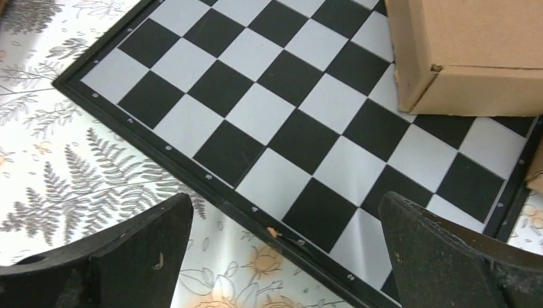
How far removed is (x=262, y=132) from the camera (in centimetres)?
22.7

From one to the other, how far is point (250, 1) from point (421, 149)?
0.175 metres

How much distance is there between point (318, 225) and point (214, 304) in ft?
0.272

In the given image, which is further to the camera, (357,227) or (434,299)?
(357,227)

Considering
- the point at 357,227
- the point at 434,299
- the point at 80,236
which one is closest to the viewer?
the point at 434,299

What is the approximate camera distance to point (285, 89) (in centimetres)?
23.7

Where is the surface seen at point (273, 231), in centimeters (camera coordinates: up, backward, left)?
(-4.8, -20.2, -0.2)

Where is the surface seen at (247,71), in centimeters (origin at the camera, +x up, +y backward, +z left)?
(6.0, -24.4, 1.7)

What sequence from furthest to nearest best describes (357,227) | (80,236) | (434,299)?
(80,236)
(357,227)
(434,299)

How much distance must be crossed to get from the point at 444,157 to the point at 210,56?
0.594 ft

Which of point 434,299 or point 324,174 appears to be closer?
point 434,299

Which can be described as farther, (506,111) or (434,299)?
(506,111)

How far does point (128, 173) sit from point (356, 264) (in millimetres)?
169

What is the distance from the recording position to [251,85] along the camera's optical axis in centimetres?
24.0

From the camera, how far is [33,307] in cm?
5.9

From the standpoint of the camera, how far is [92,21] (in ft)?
0.962

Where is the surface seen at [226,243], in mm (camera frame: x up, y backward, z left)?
(-60, -222, 30)

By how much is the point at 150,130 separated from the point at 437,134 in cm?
19.7

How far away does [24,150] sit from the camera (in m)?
0.252

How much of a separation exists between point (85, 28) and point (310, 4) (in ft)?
0.632

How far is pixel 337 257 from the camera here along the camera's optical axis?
19.6 centimetres

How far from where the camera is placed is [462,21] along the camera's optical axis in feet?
0.622

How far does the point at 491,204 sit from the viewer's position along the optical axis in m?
0.203
